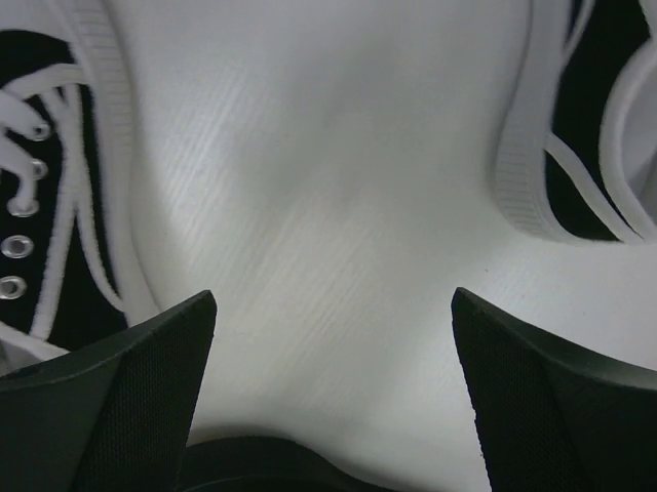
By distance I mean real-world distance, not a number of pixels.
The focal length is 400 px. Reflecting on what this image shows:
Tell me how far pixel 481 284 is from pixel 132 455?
22.1 centimetres

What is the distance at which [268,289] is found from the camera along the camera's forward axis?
0.24 metres

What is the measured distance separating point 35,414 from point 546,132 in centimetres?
20.5

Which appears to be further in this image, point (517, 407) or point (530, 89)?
point (530, 89)

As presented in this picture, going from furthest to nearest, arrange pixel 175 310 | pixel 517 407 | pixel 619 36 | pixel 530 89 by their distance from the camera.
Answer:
1. pixel 530 89
2. pixel 619 36
3. pixel 175 310
4. pixel 517 407

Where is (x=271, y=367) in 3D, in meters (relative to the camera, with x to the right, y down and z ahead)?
(-0.040, 0.077, 0.258)

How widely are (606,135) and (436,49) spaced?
0.10 metres

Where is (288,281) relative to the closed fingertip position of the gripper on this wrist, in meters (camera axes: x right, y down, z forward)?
(-0.025, 0.002, 0.091)

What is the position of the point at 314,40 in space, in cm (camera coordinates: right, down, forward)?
(-1.0, -10.3, 19.9)

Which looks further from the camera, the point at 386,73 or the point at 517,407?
the point at 386,73

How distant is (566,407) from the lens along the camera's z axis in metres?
0.07

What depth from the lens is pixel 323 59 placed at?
0.20m

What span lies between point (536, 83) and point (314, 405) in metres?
0.23

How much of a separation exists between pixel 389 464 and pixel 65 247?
0.860ft

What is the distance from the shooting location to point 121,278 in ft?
0.65

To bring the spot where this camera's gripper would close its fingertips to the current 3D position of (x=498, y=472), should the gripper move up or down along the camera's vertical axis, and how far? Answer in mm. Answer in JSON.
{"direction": "down", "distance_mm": 41}

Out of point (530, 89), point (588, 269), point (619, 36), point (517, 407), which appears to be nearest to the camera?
point (517, 407)

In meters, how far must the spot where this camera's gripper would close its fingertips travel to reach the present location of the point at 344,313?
0.11

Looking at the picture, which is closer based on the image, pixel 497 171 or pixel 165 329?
pixel 165 329

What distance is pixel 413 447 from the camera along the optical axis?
0.977 feet

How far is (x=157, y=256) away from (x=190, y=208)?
0.03 m

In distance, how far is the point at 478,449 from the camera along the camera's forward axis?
308mm

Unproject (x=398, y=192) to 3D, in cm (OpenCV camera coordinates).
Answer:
(3.7, -3.2, 23.1)

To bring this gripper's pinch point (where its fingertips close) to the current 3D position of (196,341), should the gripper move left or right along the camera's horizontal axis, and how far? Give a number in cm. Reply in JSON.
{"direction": "left", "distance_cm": 4.2}

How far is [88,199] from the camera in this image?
168 millimetres

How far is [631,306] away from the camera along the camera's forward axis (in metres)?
0.28

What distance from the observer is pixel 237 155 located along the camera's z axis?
0.21 meters
